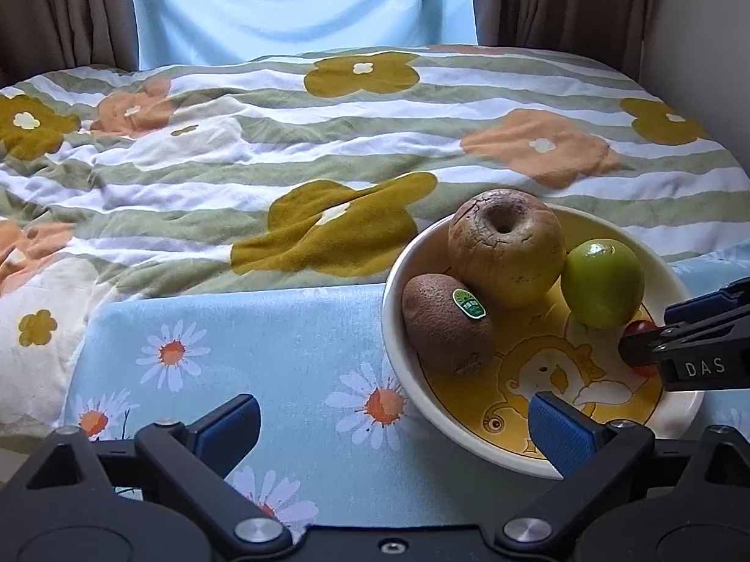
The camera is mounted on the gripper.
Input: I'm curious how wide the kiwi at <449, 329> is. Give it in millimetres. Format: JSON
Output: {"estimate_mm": 44}
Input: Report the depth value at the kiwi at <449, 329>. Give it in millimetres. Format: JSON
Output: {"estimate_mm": 233}
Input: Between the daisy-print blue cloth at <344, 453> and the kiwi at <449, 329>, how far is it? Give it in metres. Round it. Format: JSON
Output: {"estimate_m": 0.09}
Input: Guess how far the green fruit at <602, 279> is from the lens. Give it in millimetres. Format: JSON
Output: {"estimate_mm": 243}
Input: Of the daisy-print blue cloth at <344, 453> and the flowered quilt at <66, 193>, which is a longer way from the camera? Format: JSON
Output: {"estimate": "flowered quilt"}
